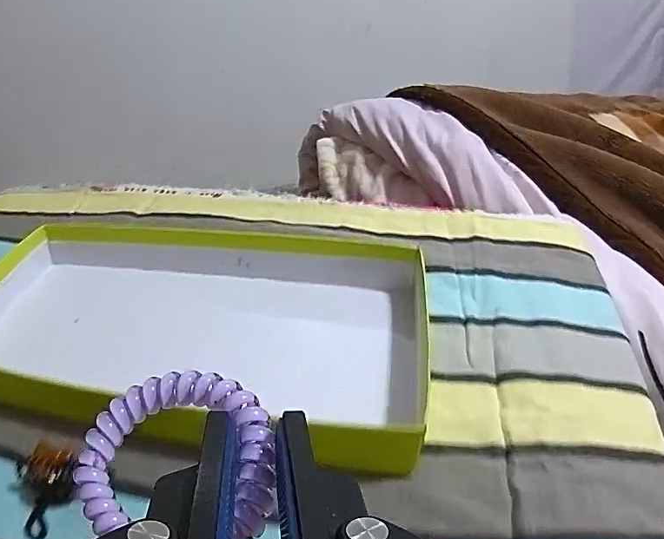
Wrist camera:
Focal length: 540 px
farther-by point (88, 149) vs point (312, 224)	80.1 centimeters
range point (312, 224) to point (88, 149)	103.3 centimeters
point (554, 108) depth	67.4 centimeters
camera depth of point (609, 151)	63.2 centimeters
point (374, 505) camera distance	21.7 centimeters
closer to camera (point (510, 222) vs point (348, 371))	Point (348, 371)
